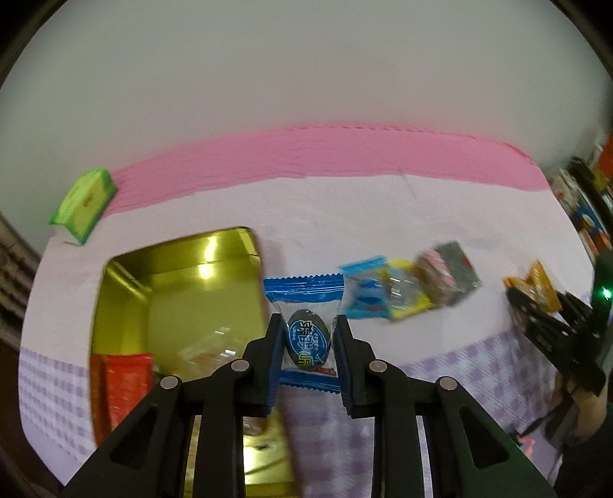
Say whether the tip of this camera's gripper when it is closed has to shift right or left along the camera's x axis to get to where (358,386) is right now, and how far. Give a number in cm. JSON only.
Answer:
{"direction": "right", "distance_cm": 1.8}

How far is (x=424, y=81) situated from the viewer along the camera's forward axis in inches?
11.66

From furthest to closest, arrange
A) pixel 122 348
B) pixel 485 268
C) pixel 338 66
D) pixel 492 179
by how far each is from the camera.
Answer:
1. pixel 492 179
2. pixel 338 66
3. pixel 485 268
4. pixel 122 348

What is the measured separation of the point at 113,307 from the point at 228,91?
353 mm

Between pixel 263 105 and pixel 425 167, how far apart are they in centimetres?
28.5

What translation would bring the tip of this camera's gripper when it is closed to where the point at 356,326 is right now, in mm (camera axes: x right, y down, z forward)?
(44, 24, 67)

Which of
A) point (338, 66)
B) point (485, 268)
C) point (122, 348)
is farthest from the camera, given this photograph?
point (338, 66)

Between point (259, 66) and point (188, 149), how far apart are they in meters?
0.197

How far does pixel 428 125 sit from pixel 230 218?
0.413 metres

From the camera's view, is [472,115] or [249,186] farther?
[472,115]

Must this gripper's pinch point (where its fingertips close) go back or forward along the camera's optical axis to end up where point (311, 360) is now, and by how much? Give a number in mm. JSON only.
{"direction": "back", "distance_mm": 23}

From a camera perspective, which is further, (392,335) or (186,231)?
(186,231)

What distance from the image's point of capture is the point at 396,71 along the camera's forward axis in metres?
0.285

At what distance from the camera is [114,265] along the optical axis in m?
0.187

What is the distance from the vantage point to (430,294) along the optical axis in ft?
0.624

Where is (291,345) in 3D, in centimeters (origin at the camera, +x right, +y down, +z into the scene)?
(-0.8, 4.2, 10.9)

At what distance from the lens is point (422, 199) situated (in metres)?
0.280

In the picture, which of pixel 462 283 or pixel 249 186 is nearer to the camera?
pixel 462 283

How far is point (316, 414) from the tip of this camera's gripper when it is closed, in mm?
94

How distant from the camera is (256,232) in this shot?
0.256m

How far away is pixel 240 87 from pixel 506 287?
47.6cm

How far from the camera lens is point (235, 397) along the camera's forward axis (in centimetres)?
6.3

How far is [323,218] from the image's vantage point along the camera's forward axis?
26.4 cm

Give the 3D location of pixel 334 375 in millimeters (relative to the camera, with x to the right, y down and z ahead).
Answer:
(14, 60, 111)

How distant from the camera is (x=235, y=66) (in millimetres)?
263

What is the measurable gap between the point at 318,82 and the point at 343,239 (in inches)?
10.79

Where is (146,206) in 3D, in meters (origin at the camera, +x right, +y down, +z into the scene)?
(-0.243, -0.080, 0.291)
